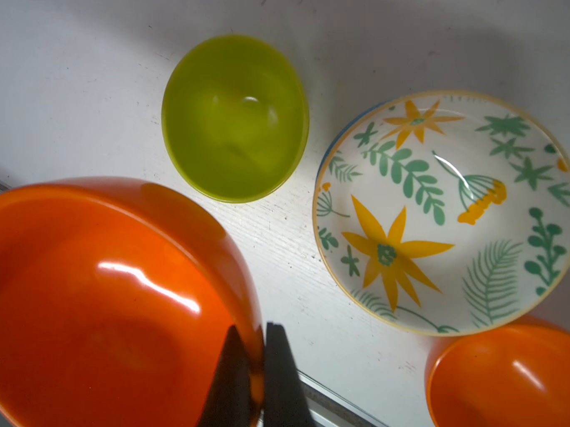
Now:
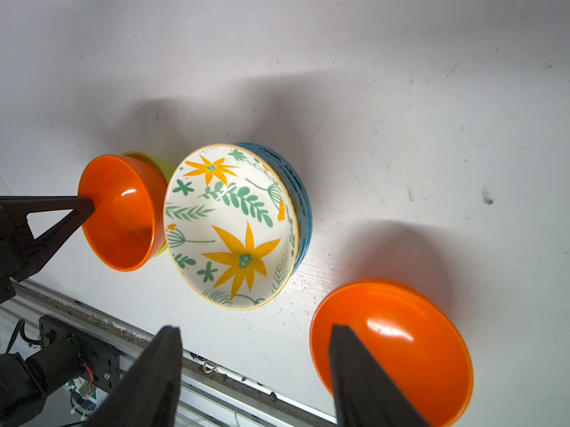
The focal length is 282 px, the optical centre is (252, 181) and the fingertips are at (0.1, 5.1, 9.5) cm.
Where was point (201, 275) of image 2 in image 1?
[345, 264]
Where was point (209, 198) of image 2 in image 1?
[366, 158]
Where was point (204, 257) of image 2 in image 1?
[344, 237]
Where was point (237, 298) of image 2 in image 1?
[402, 313]
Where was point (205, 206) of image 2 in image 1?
[356, 167]
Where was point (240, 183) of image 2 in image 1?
[420, 153]
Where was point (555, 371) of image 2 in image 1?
out of view
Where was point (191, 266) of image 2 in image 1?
[334, 249]
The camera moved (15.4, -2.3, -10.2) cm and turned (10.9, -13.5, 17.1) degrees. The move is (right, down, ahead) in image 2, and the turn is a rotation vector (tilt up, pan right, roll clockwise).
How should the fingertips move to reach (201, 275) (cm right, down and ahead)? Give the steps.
Match in image 1: (345, 264)
Lens distortion: small
With the camera's turn undone = (345, 264) rotated by (-10.9, 13.5, -17.1) degrees = (472, 292)
Shift in x = 472 − 201 = 271 px
Pixels from centre = 472 − 252 = 220 px
Depth = (focal length × move right − pixels from centre × move ahead) ÷ shift = (282 × 15.4 − 220 × (-10.2)) ÷ 271 = (4342.8 − (-2244)) ÷ 271 = 6586.8 ÷ 271 = 24.3 cm
Right of the camera ≈ -4.4 cm
Down from the camera ≈ 7.6 cm
From the fingertips = (right, down, depth) − fingertips = (-4.4, 7.6, 24.3) − (0.1, 5.1, 9.5) = (-4.5, 2.5, 14.8) cm
Would closing now pinch that exact spot? no
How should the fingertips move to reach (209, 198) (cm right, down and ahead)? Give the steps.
Match in image 1: (366, 158)
Lens distortion: small
With the camera's turn undone = (366, 158) rotated by (-10.9, 13.5, -17.1) degrees = (445, 164)
Shift in x = 445 − 209 = 236 px
Pixels from centre = 445 − 252 = 193 px
Depth = (focal length × move right − pixels from centre × move ahead) ÷ shift = (282 × 15.4 − 193 × (-10.2)) ÷ 236 = (4342.8 − (-1968.6)) ÷ 236 = 6311.4 ÷ 236 = 26.7 cm
Right of the camera = (x − centre x) × depth ÷ focal length = (209 − 252) × 26.7 ÷ 282 = -4.1 cm
Down from the camera = (y − centre y) × depth ÷ focal length = (198 − 181) × 26.7 ÷ 282 = 1.6 cm
From the fingertips = (right, down, depth) − fingertips = (-4.1, 1.6, 26.7) − (0.1, 5.1, 9.5) = (-4.2, -3.5, 17.2) cm
Would closing now pinch that exact spot? no
